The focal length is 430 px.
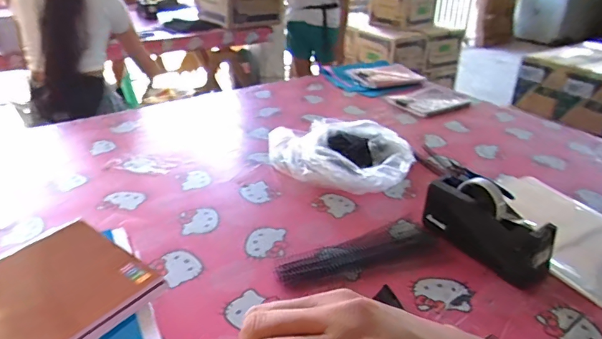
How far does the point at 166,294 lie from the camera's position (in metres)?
0.63

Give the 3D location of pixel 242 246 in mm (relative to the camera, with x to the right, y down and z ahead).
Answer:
(-99, 131, 736)

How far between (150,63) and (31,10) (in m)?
0.45

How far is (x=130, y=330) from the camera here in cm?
50.6

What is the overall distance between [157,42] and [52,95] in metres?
0.71

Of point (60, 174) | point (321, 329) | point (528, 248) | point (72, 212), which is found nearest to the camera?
point (321, 329)

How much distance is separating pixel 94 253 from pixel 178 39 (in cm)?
174.8

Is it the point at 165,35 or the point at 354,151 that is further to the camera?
the point at 165,35

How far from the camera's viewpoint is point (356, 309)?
0.18 meters

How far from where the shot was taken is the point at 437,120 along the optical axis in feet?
4.02

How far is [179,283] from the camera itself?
655 mm

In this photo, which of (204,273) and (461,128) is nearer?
(204,273)

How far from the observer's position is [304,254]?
0.71m

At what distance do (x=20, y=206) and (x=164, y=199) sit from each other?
26.4cm

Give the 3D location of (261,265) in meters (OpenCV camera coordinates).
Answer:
(-0.062, 0.151, 0.678)

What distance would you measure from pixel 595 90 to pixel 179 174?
2011 millimetres

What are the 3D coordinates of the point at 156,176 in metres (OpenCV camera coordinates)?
(-0.311, 0.014, 0.930)

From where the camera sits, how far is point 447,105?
4.198 feet

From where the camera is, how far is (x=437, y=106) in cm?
126.7

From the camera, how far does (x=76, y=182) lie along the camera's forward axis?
0.88 meters

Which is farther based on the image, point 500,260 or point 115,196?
point 115,196

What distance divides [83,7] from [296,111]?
0.85 m

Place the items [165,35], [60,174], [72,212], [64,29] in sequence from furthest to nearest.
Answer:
[165,35] > [64,29] > [60,174] > [72,212]
